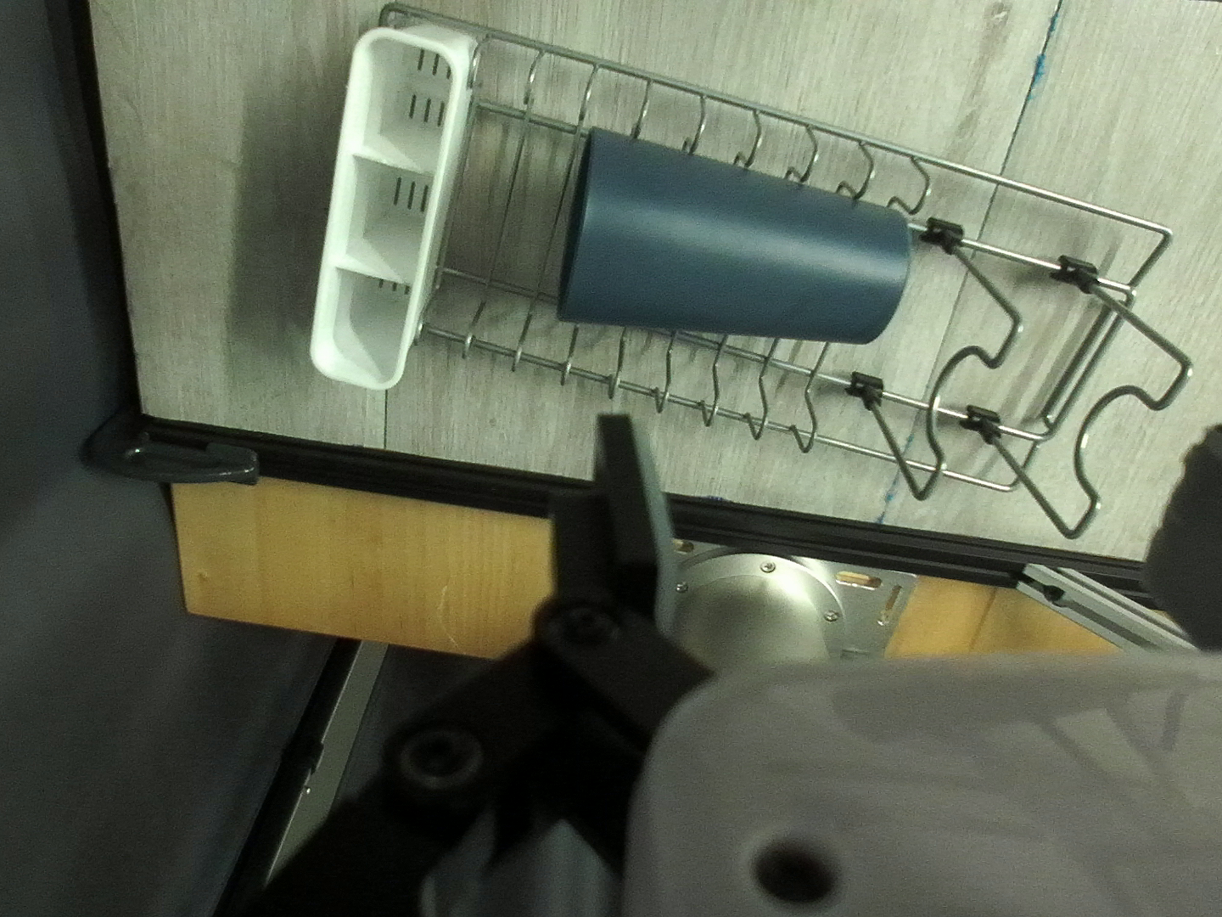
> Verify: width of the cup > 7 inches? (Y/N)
N
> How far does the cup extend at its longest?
6.0 inches
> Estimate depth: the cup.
15.7 inches
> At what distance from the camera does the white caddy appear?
15.6 inches
